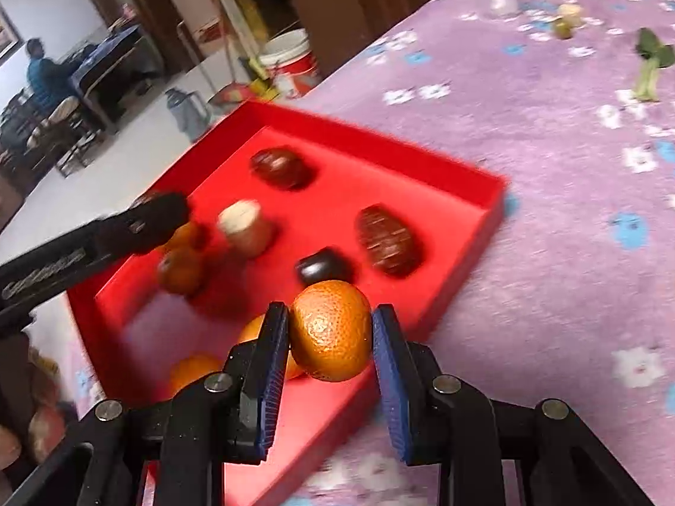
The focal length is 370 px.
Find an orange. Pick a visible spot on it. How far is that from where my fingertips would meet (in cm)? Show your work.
Where the fingertips would meet: at (329, 319), depth ~ 12.9 cm
Orange: at (330, 327), depth ~ 11.1 cm
Ahead = object depth - fingertip depth = 11.1 - 12.9 = -1.8 cm
Right of the fingertips ~ 0.0 cm
Down from the fingertips ~ -0.2 cm
Straight-line distance = sqrt(ahead**2 + right**2 + down**2) = sqrt((-1.8)**2 + 0.0**2 + (-0.2)**2) = 1.8 cm
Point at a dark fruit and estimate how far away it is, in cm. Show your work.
Position in the image: (324, 265)
Edges: (295, 268), (350, 264)
Apparent size = sqrt((350 - 295)**2 + (268 - 264)**2) = 55 px
True size ~ 2.9 cm
Depth = focal length * true size / apparent size = 370 * 2.9 / 55 = 19.5 cm
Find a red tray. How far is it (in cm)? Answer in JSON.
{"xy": [135, 330], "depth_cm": 23.0}
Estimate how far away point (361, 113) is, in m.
0.32
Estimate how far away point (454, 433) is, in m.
0.06
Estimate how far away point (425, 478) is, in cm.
12.6
